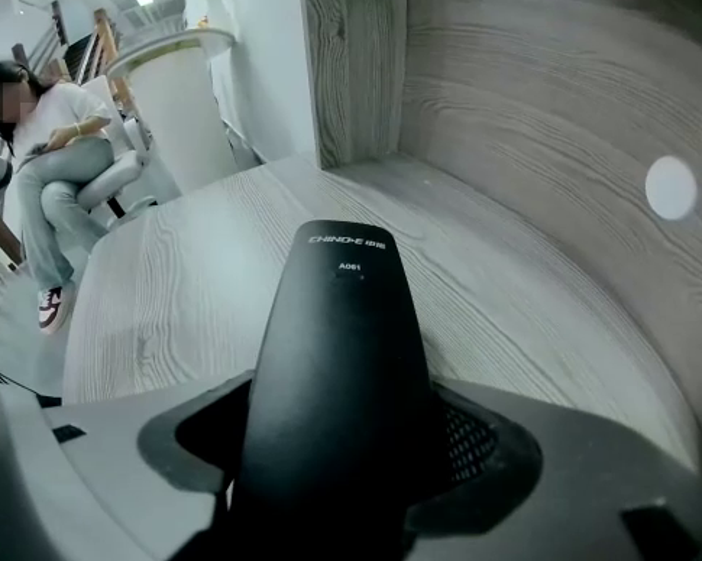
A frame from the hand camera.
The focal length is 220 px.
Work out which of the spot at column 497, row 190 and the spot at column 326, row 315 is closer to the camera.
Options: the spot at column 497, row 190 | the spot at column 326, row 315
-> the spot at column 326, row 315
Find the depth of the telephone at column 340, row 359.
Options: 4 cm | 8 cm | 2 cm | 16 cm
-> 8 cm
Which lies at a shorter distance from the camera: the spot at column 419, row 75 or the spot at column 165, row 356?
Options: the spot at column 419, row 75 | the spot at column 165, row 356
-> the spot at column 165, row 356
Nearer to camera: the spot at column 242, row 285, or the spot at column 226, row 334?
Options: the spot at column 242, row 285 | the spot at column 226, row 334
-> the spot at column 226, row 334
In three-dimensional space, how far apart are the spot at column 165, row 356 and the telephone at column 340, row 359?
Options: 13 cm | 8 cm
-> 13 cm
